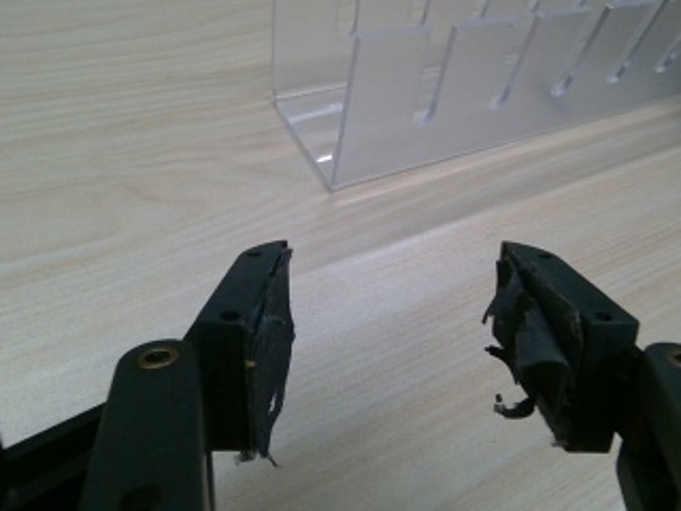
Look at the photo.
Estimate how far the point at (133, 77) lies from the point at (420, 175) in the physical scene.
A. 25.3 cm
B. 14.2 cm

B

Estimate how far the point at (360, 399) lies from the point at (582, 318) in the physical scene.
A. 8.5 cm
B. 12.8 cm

A

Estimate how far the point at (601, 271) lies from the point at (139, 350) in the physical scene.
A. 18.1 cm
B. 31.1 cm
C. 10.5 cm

A

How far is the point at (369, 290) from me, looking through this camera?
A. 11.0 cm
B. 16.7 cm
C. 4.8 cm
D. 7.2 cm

B

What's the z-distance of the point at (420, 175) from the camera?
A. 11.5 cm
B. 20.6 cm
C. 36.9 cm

B

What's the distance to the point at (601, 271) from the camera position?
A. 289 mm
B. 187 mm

B

